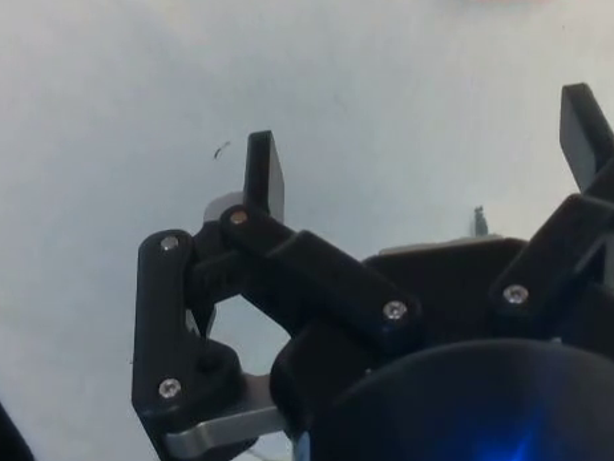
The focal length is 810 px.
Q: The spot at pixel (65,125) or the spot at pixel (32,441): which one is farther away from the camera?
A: spot at pixel (32,441)
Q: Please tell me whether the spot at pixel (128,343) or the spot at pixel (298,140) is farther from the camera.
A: spot at pixel (128,343)
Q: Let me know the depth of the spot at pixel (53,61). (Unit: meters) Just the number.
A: 0.442
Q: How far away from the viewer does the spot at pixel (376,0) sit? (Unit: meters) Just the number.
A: 0.400
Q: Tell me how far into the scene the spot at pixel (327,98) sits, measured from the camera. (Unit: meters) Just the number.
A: 0.439
